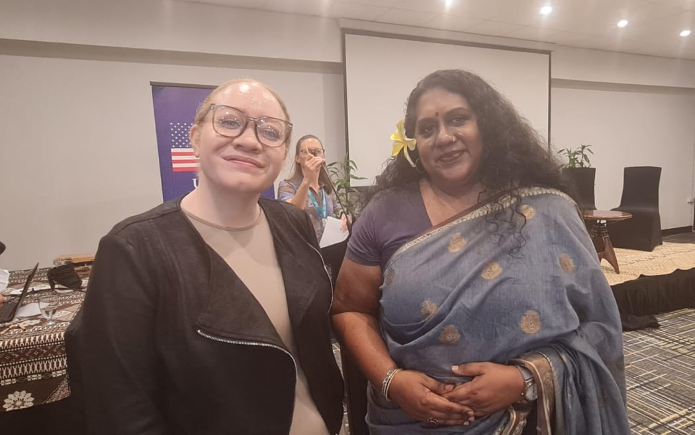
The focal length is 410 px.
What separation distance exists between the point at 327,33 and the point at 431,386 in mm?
4055

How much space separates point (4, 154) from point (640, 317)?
17.4ft

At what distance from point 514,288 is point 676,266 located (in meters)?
3.91

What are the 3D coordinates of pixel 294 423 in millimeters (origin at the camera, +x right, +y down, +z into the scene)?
(-120, 462, 915)

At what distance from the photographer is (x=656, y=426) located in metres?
1.89

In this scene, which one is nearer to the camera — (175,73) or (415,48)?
(175,73)

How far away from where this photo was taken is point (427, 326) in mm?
979

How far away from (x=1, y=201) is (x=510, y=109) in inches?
160

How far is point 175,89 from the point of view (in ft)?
12.8

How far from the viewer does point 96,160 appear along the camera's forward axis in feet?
12.0

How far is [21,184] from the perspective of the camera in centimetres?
345

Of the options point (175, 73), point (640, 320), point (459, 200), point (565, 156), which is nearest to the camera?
point (459, 200)

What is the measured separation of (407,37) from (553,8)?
4.97 feet

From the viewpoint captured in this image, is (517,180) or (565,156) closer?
(517,180)

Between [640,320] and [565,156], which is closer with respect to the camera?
[640,320]

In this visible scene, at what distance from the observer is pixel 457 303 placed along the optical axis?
3.13ft

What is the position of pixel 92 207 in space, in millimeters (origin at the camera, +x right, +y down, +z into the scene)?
(-2308, -93, 3682)

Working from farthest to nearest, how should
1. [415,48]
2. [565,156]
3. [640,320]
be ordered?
[565,156]
[415,48]
[640,320]

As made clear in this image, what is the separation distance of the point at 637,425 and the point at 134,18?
4490 millimetres

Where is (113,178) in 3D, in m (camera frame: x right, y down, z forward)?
(-2.14, -0.36, 3.73)

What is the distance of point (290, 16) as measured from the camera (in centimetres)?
409

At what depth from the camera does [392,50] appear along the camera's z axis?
452 centimetres

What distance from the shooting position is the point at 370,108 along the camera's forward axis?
14.8 feet
